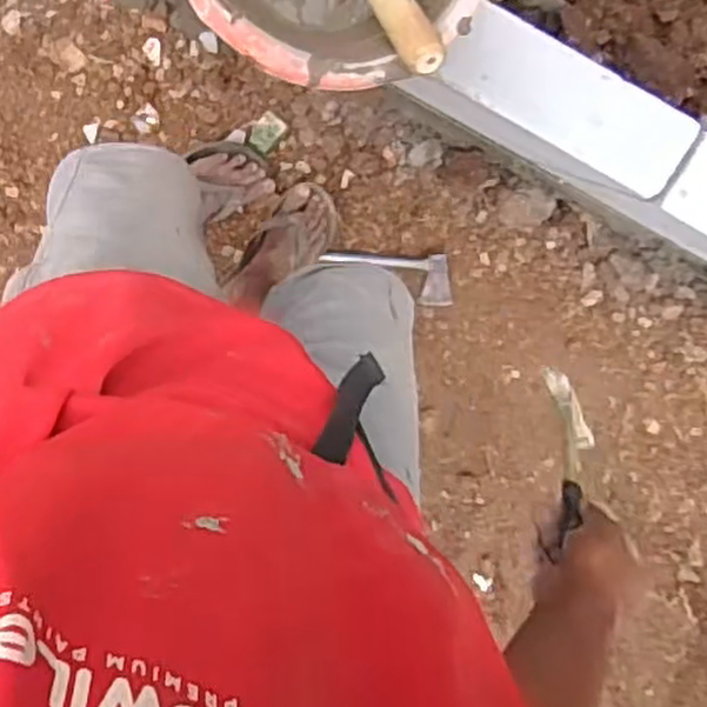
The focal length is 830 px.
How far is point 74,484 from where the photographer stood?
272 millimetres

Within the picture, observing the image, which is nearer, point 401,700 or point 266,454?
point 401,700

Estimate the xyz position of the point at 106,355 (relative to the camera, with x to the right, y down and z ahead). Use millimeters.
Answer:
(-148, 0, 486)

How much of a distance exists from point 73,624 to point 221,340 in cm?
35.6

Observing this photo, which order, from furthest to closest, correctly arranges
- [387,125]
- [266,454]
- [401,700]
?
[387,125] > [266,454] > [401,700]

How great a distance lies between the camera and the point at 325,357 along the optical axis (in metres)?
0.777

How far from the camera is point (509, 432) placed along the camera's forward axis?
1.523 metres

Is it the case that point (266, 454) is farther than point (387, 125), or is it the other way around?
point (387, 125)

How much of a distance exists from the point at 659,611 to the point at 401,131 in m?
0.925

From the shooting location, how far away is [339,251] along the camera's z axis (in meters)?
1.426

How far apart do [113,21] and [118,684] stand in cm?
124.9

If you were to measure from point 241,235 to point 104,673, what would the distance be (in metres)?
1.220

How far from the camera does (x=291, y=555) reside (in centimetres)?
29.8

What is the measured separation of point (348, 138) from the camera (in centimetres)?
136.7

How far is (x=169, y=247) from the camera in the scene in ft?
2.296

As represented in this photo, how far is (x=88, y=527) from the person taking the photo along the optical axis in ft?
0.812

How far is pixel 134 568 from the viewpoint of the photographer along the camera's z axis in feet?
0.795

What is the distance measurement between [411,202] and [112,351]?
990 millimetres

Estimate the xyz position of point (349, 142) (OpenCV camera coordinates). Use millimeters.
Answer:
(-11, -355, 1370)

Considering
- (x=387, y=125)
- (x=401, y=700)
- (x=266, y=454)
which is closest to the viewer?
(x=401, y=700)

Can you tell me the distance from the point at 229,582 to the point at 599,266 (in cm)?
133.7

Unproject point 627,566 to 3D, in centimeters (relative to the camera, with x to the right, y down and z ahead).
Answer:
(20.1, 15.4, 73.0)
